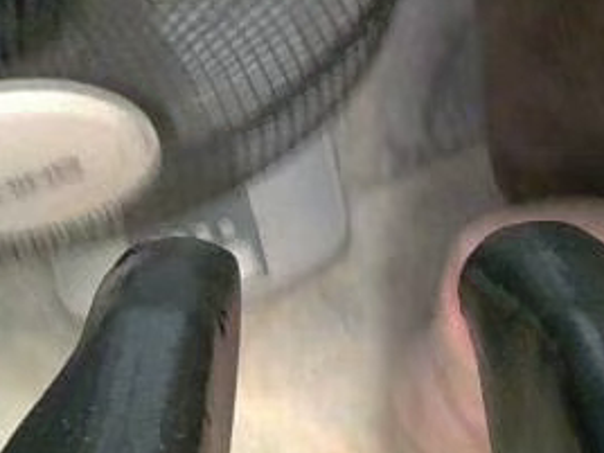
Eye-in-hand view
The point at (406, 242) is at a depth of 713 mm.
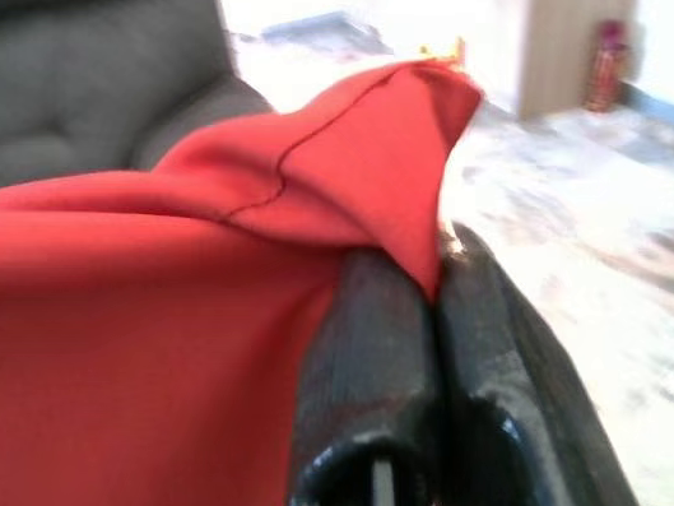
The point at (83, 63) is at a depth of 873 mm.
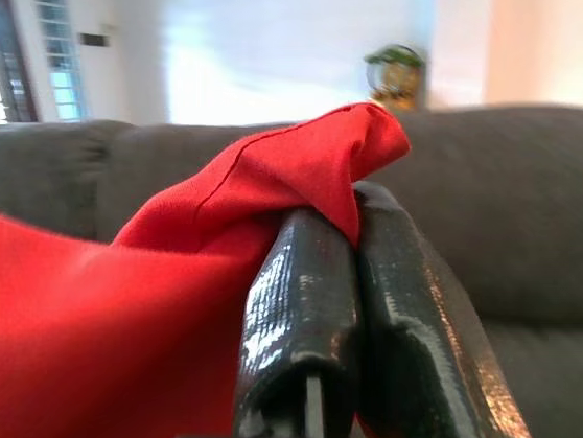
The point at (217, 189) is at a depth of 86 mm.
